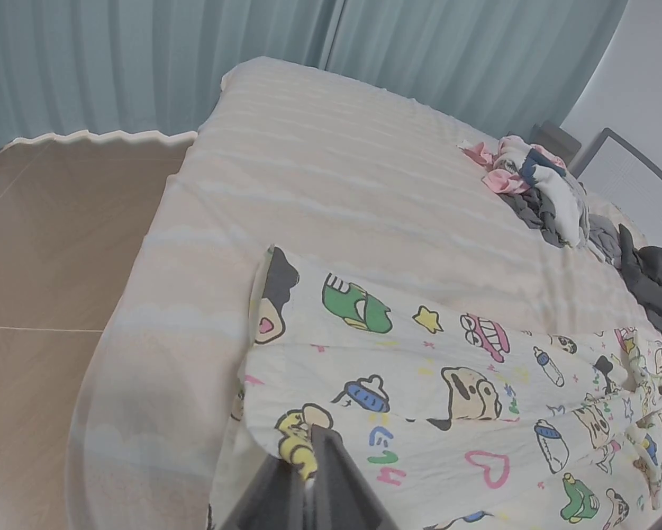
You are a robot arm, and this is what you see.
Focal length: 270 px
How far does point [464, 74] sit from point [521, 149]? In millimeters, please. 972 millimeters
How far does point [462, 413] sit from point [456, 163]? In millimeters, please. 556 millimeters
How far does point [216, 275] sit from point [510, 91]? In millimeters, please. 1887 millimeters
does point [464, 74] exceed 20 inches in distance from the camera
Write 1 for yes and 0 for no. 1
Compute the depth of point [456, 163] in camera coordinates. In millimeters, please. 550 millimeters
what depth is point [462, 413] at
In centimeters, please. 12.4 centimeters
